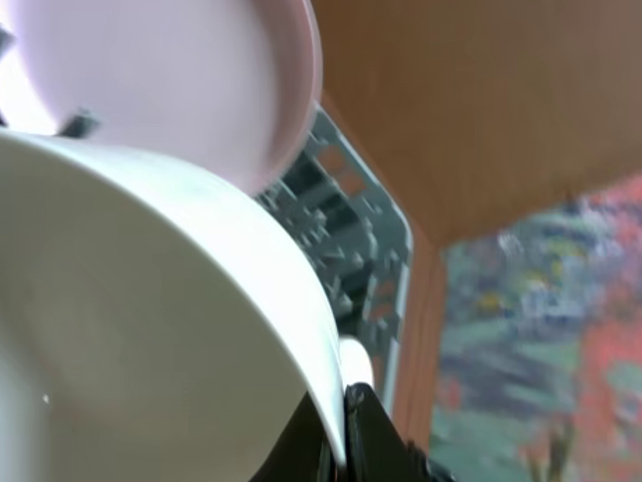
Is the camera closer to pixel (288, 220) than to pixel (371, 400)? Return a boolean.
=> False
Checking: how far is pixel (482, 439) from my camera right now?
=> 107.3 centimetres.
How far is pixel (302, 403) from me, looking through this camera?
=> 7.9 centimetres.
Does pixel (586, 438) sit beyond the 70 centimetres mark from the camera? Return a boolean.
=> True
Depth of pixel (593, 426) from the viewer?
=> 95.8 centimetres.
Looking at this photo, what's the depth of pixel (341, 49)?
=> 67.8 centimetres.
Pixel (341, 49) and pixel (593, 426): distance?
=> 94.2 centimetres.
